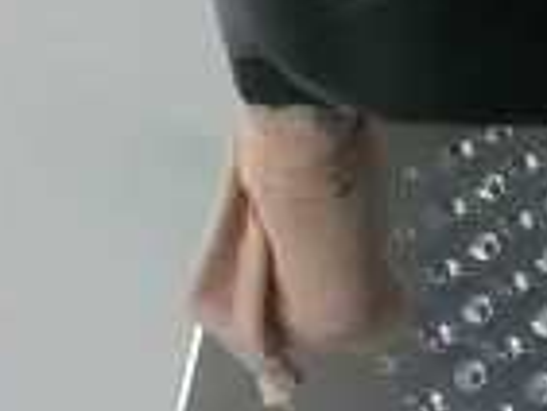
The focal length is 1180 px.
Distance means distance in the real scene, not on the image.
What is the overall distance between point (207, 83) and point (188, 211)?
0.043m

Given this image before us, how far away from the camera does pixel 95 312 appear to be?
0.321m

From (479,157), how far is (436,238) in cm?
3.1

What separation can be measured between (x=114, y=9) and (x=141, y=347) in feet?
0.355

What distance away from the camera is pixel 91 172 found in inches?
13.40

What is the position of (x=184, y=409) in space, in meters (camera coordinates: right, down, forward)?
(-0.022, 0.052, 0.307)

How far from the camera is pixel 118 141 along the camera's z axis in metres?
0.345

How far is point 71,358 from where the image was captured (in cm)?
31.5

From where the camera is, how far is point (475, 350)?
0.318 m

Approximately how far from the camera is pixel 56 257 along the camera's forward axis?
0.328 meters

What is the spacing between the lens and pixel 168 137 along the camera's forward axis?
1.138 feet

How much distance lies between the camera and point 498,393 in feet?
1.025

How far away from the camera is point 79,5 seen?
0.367 meters

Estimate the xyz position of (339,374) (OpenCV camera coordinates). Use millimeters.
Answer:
(17, 45, 313)

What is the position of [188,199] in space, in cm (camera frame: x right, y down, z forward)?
(-2.3, -0.2, 33.8)
